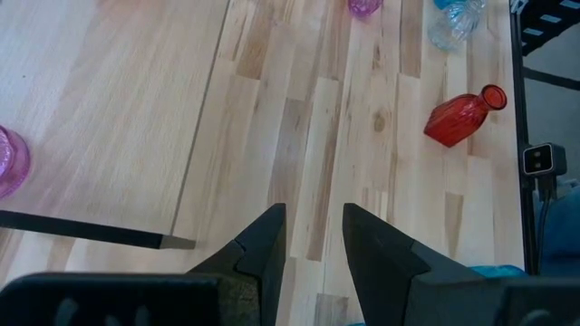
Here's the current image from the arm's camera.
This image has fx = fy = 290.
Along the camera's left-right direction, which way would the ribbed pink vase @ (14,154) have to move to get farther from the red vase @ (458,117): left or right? Left
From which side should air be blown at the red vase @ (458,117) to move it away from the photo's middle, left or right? Left
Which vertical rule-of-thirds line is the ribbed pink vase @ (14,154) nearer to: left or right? Left
